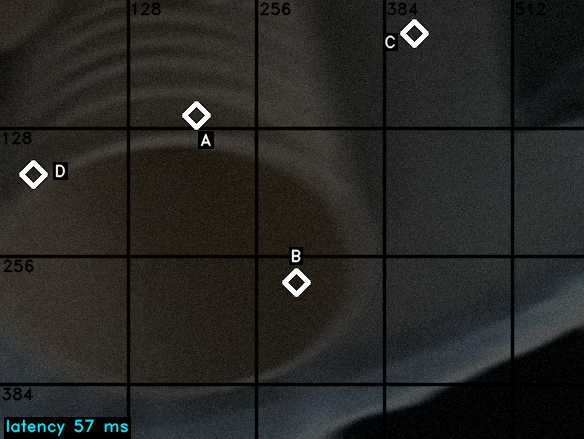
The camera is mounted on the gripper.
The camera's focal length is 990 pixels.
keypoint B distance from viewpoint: 0.22 meters
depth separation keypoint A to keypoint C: 0.09 meters
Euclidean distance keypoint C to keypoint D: 0.13 meters
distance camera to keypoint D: 0.18 meters
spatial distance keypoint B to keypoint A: 0.06 meters
